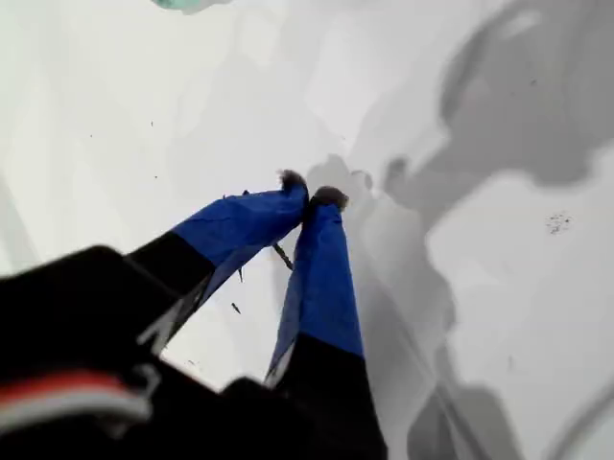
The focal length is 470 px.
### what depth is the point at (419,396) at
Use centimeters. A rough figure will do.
approximately 18 cm

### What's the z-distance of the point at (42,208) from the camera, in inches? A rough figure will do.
approximately 12 in

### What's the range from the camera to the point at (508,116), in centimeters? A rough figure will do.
approximately 16 cm

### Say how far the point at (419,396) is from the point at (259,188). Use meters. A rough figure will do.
approximately 0.11 m

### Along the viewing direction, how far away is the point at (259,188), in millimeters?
approximately 217 mm

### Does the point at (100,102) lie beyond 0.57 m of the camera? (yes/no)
no

